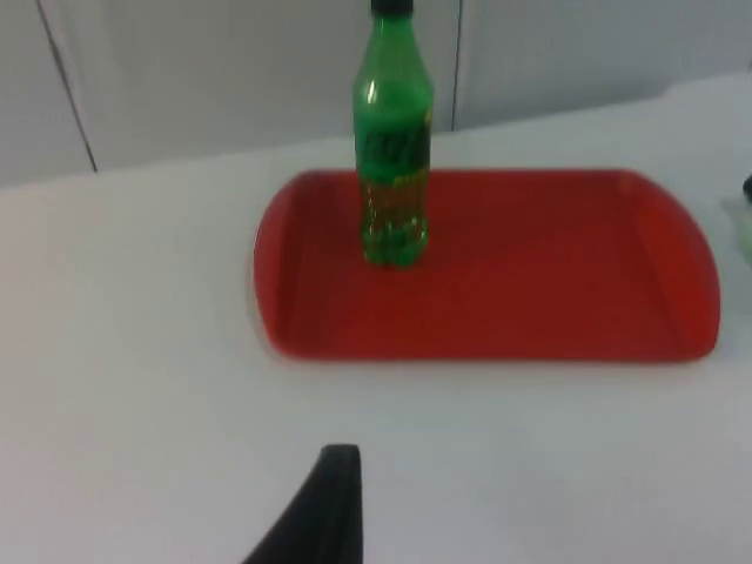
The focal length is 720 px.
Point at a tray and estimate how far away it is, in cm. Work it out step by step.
Pixel: (552, 264)
Edge pixels: (253, 266), (714, 266)
Size in the image = 714 - 253 = 461 px
True size ≈ 38.0 cm
Distance = focal length · true size / size in the image = 720 · 38.0 / 461 = 59.3 cm
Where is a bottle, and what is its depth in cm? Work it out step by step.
Pixel: (393, 88)
Edge pixels: (355, 133), (430, 133)
Size in the image = 430 - 355 = 75 px
True size ≈ 5.7 cm
Distance = focal length · true size / size in the image = 720 · 5.7 / 75 = 54.7 cm
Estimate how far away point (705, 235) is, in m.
0.670
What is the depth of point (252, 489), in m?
0.476
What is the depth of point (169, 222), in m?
0.684
